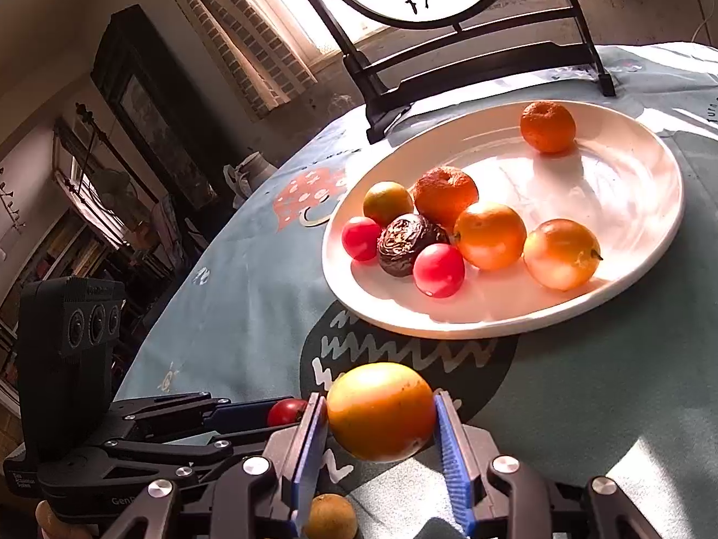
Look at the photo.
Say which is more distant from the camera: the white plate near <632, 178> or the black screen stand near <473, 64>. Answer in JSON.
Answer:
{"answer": "black screen stand"}
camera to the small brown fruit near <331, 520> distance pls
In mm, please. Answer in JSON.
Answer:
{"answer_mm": 124}
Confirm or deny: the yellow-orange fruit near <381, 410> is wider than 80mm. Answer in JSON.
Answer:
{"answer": false}
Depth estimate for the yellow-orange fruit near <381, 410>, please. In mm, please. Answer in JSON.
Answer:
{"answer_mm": 100}
